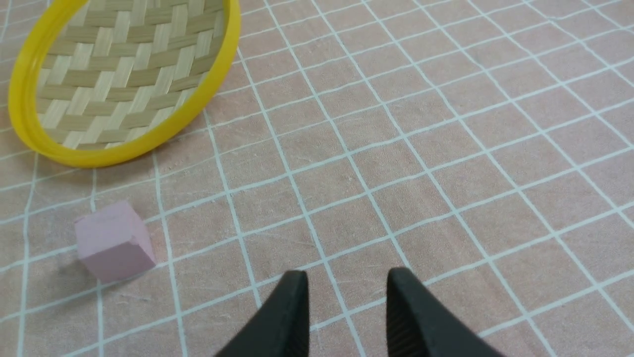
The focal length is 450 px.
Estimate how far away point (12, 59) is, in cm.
47.6
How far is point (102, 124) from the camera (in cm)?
38.4
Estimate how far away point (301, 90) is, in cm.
39.9
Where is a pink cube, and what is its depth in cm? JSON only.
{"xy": [111, 231], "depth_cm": 28.0}
